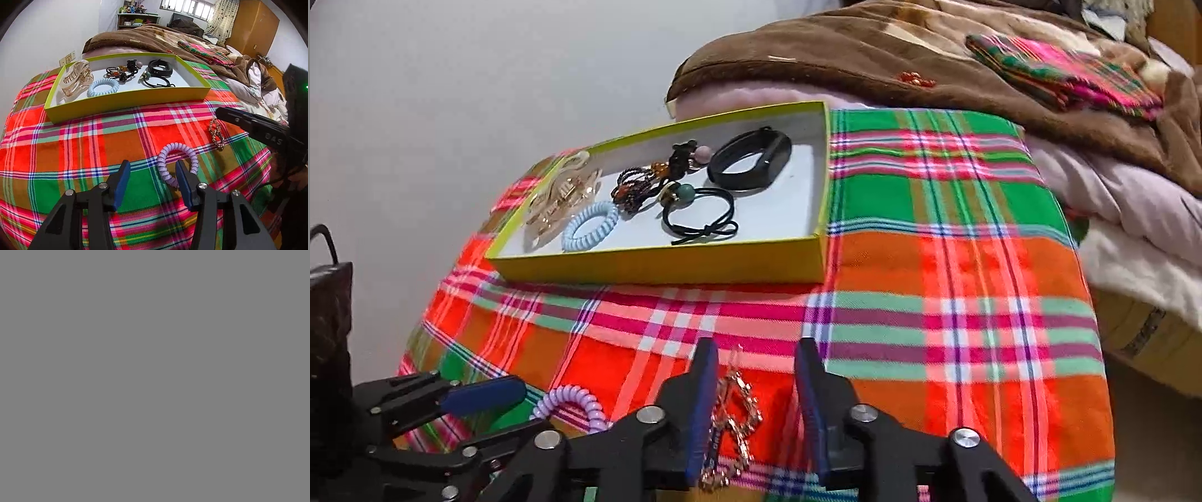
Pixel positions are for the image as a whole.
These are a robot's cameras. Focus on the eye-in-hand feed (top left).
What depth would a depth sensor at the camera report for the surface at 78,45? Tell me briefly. The depth of the surface at 78,45 is 82 cm.
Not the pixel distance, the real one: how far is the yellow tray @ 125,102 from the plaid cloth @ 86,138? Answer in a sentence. The straight-line distance between the yellow tray @ 125,102 and the plaid cloth @ 86,138 is 7 cm.
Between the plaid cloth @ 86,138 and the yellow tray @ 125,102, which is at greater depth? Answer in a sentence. Of the plaid cloth @ 86,138 and the yellow tray @ 125,102, the camera is farther from the yellow tray.
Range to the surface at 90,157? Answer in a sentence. From the viewpoint of this photo, the surface at 90,157 is 12 cm away.
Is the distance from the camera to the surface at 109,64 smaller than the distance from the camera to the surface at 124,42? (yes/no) yes
